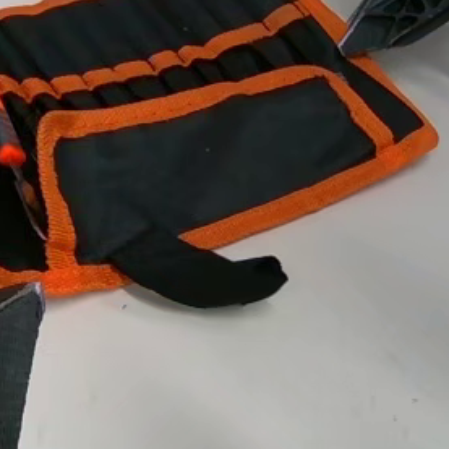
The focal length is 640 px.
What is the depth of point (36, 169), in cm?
22.3
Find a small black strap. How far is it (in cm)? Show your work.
Location: (192, 276)
Edges: (114, 252), (275, 292)
Span in pixels = sqrt((275 - 114)^2 + (292 - 252)^2) = 166 px
True span ≈ 5.4 cm
Depth = focal length * true span / span in pixels = 640 * 5.4 / 166 = 20.8 cm
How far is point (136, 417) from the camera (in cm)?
17.6
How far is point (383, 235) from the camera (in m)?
0.233
